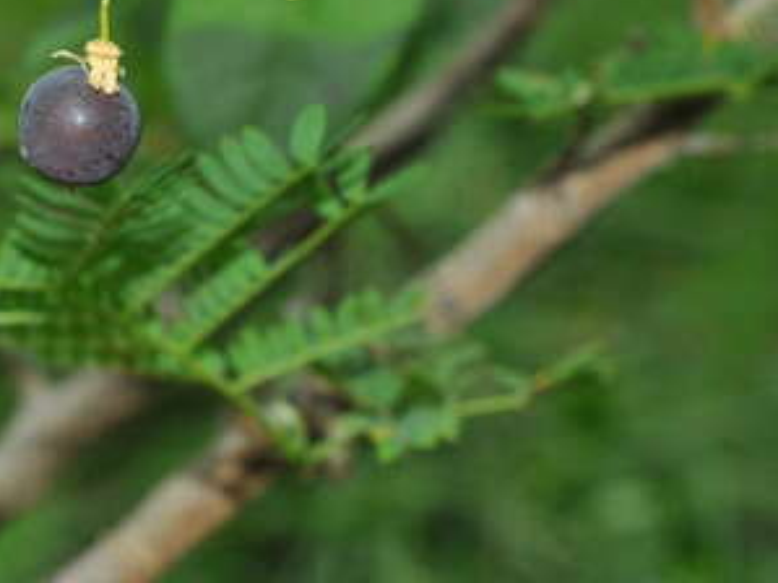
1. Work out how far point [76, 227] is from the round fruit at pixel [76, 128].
2.2 centimeters
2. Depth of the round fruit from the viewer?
21.5 centimeters
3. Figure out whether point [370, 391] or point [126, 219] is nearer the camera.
point [126, 219]
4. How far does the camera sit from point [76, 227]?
23.5 centimeters
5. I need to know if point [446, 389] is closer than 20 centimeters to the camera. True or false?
false
